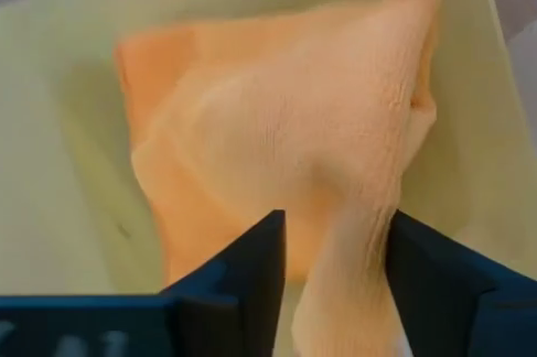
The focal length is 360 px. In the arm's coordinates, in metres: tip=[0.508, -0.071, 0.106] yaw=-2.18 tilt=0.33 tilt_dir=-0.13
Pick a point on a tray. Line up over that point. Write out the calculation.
Tray: pixel (31, 126)
Going straight down, the gripper lands at: (343, 184)
Gap right in the image ≈ -0.203 m
Gap up in the image ≈ 0.038 m
Image right, in the arm's axes = (cos(yaw), sin(yaw)) = (cos(-2.18), sin(-2.18)) = (-0.572, -0.820)
Image up, in the arm's axes = (-sin(yaw), cos(yaw)) = (0.820, -0.572)
Move = gap right * image right + gap up * image up = -0.203 * (-0.572, -0.820) + 0.038 * (0.820, -0.572) = (0.147, 0.145) m
New position = tip + move = (0.508, -0.071) + (0.147, 0.145) = (0.655, 0.074) m
Length of the move = sqrt(0.147^2 + 0.145^2) = 0.206 m
Lined up before the move (within 0.02 m)? 0.206 >= 0.02, so no
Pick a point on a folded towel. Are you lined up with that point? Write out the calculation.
Folded towel: pixel (285, 149)
Going straight down, the gripper lands at: (343, 184)
Gap right in the image ≈ -0.020 m
Gap up in the image ≈ 0.022 m
Image right, in the arm's axes = (cos(yaw), sin(yaw)) = (cos(-2.18), sin(-2.18)) = (-0.572, -0.820)
Image up, in the arm's axes = (-sin(yaw), cos(yaw)) = (0.820, -0.572)
Move = gap right * image right + gap up * image up = -0.020 * (-0.572, -0.820) + 0.022 * (0.820, -0.572) = (0.029, 0.004) m
New position = tip + move = (0.508, -0.071) + (0.029, 0.004) = (0.537, -0.067) m
Length of the move = sqrt(0.029^2 + 0.004^2) = 0.029 m
Lined up (within 0.02 m)? 0.029 >= 0.02, so no
